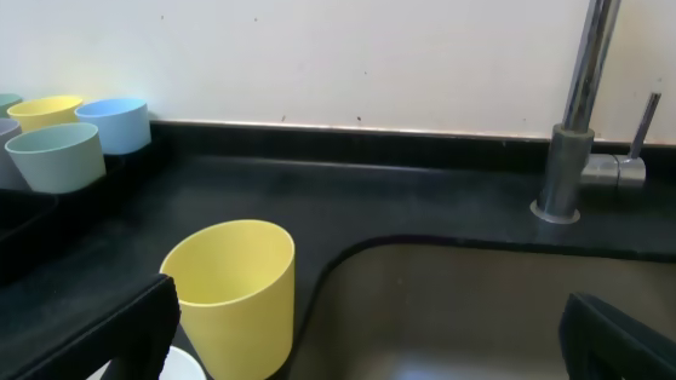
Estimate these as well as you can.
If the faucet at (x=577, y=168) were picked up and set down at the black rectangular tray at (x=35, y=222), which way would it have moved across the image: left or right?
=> left
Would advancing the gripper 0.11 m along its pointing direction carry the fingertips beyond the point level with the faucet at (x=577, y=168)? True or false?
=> false
